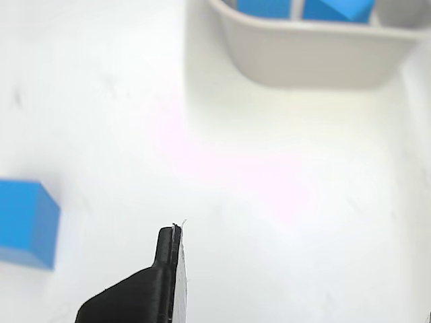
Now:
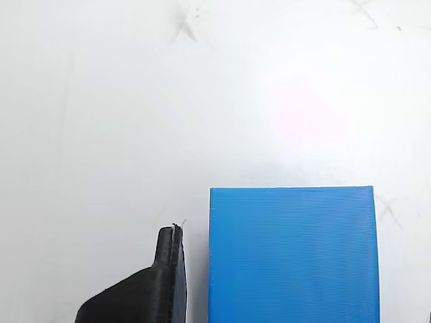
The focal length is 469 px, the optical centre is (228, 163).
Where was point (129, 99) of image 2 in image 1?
[1, 129]
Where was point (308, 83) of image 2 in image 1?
[85, 122]
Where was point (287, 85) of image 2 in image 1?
[74, 123]
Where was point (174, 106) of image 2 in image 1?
[19, 134]
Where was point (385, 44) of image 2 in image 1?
[141, 96]
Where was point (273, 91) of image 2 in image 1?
[66, 127]
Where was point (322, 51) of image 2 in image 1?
[100, 103]
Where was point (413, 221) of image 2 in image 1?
[123, 201]
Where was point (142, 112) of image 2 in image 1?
[5, 136]
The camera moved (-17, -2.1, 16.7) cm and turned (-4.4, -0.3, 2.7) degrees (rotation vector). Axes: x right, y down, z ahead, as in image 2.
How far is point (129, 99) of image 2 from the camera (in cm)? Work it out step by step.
Same point in image 1: (1, 129)
Lens distortion: too large to triangulate
Depth by eye ≈ 23.0 cm
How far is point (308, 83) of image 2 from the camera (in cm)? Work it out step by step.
Same point in image 1: (85, 122)
Lens distortion: too large to triangulate
Depth by eye ≈ 23.3 cm
